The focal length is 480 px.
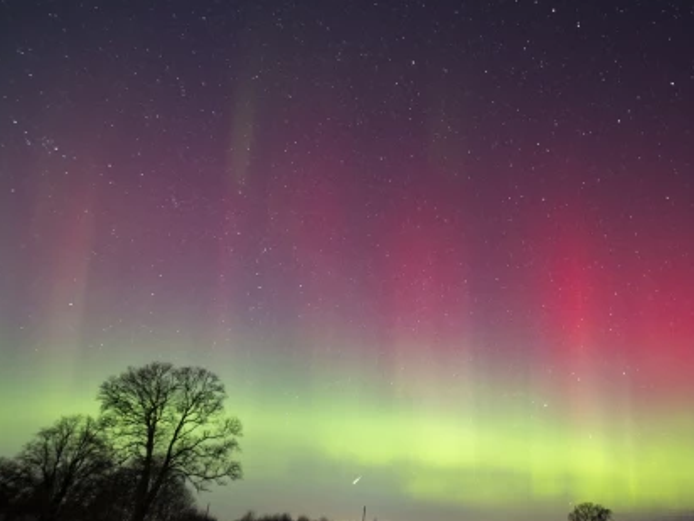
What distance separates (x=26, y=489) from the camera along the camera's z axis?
27.2 metres

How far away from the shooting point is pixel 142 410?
4468 centimetres

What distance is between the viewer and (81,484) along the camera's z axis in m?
45.3

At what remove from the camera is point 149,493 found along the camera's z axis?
137 feet

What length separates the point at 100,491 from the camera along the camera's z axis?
4248cm

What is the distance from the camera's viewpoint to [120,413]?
146 ft

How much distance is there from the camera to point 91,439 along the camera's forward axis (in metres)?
51.0
